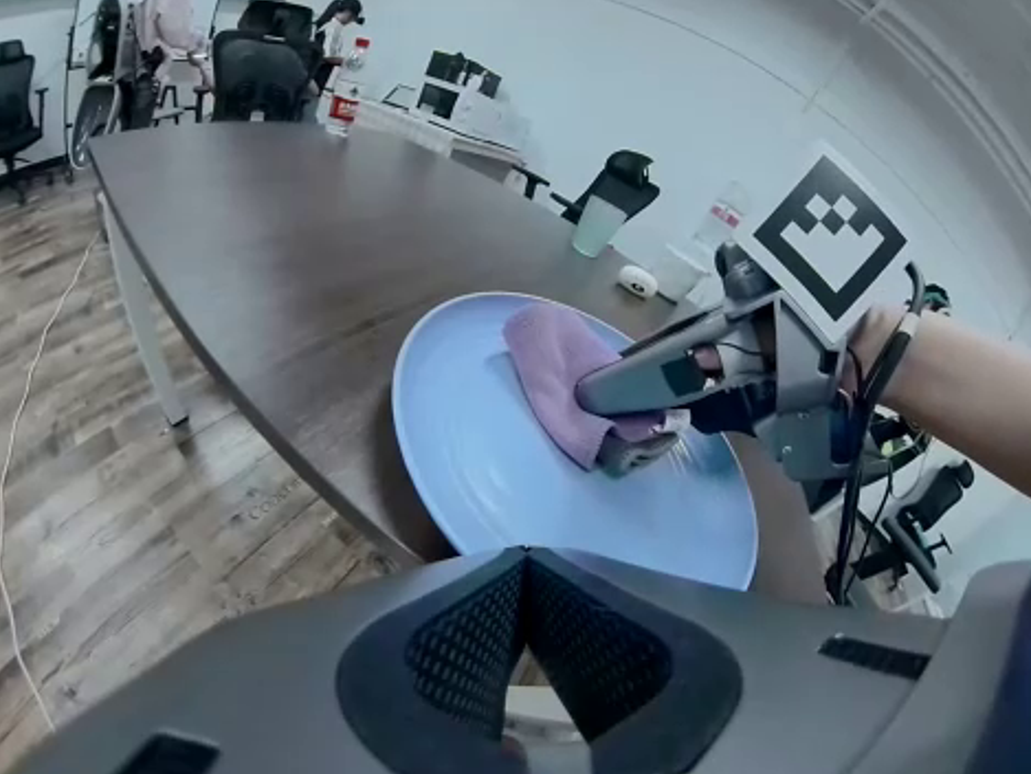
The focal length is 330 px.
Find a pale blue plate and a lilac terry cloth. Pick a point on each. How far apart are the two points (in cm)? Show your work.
Pale blue plate: at (497, 487), depth ≈ 17.0 cm
Lilac terry cloth: at (555, 348), depth ≈ 21.4 cm
Gap in the image plane ≈ 8.5 cm
Depth gap = 21.4 - 17.0 = 4.4 cm
Total distance = sqrt(gap in the image plane^2 + depth gap^2) = sqrt(8.5^2 + 4.4^2) = 9.6 cm
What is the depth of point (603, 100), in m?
1.991
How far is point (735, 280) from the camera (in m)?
0.143
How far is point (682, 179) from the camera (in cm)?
203.2
